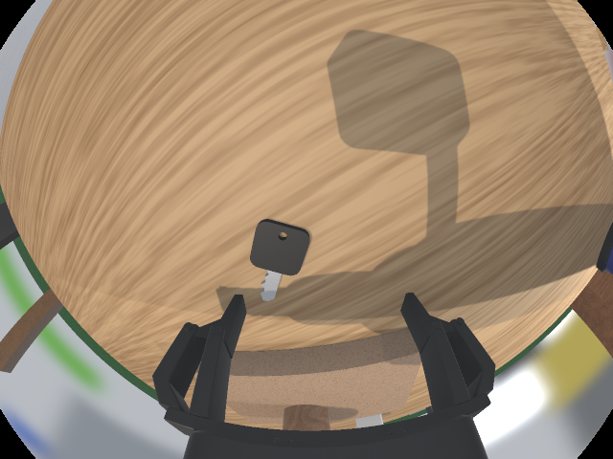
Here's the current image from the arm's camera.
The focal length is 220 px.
Prompt: From the camera, how far is the box at <326, 378>?
Response: 4.7 inches

Prompt: Which one is more in the foreground, the surface at <269, 192> or the surface at <272, 381>?
Response: the surface at <269, 192>

Prompt: Can you estimate how far the key at <278, 252> is from the box at <326, 378>?
Response: 3.5 inches

